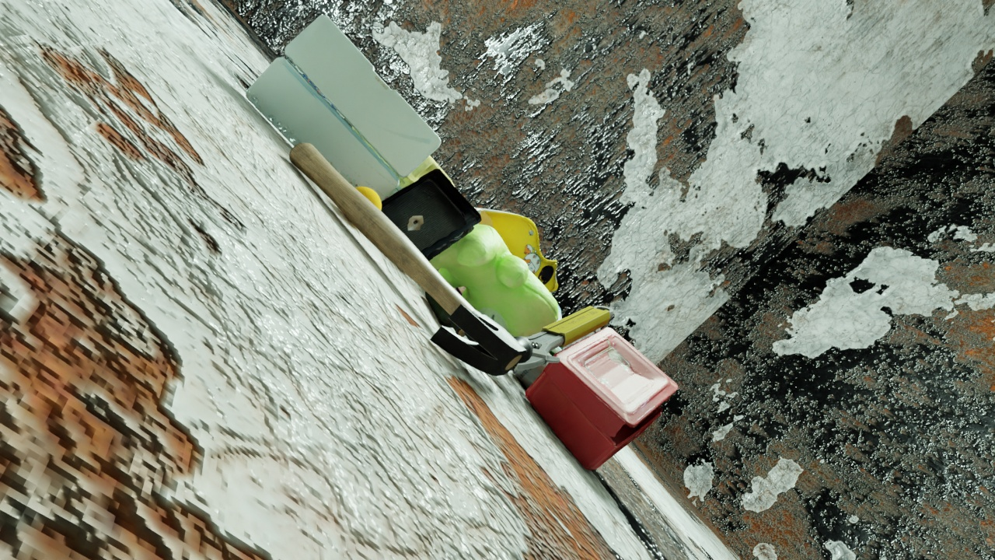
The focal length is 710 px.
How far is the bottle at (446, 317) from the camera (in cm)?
73.7
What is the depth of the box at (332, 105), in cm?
82.3
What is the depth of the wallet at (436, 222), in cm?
82.6
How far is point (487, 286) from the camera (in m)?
0.862
